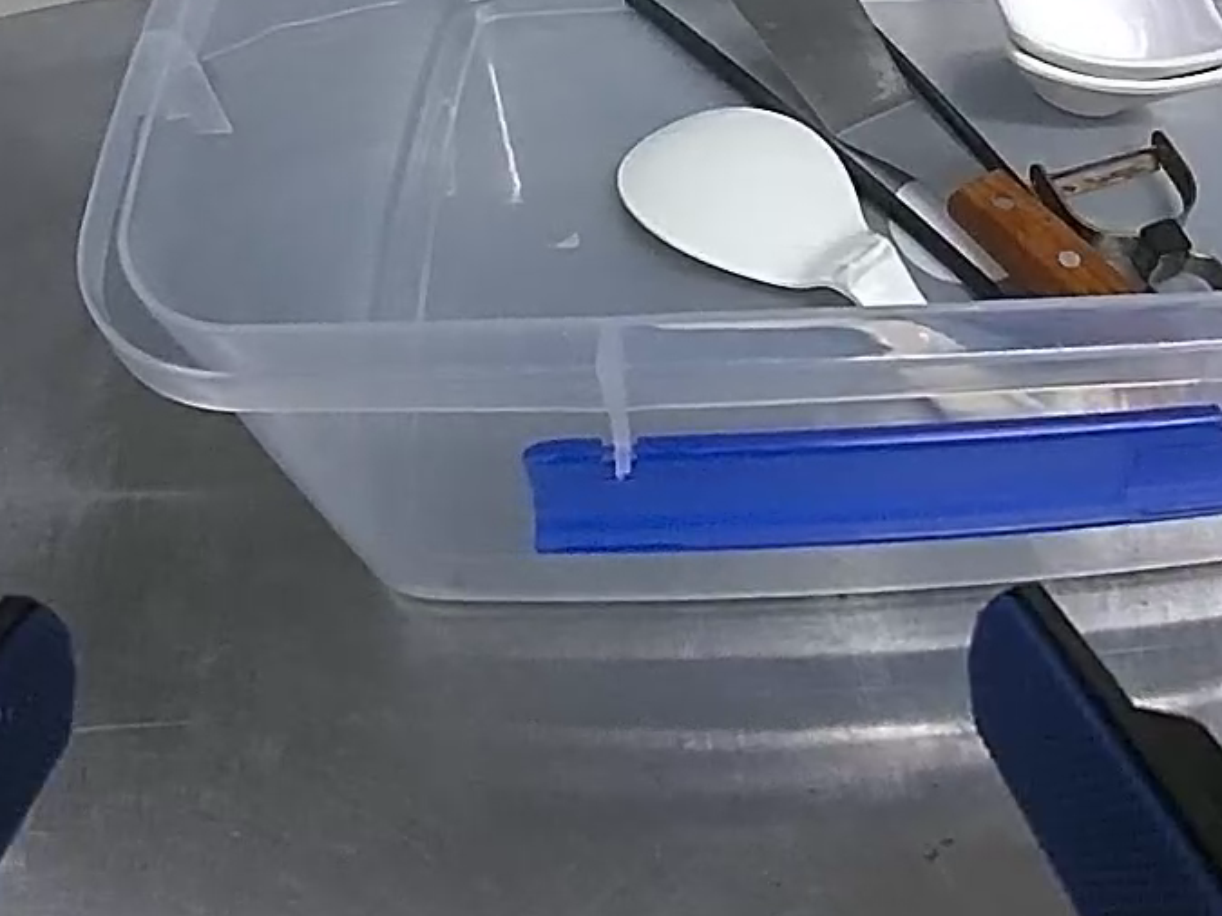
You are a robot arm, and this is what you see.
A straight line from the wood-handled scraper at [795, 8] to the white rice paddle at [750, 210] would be 10.1cm long.
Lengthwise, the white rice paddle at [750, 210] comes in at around 9.0cm.
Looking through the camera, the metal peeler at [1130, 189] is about 33.9cm away.
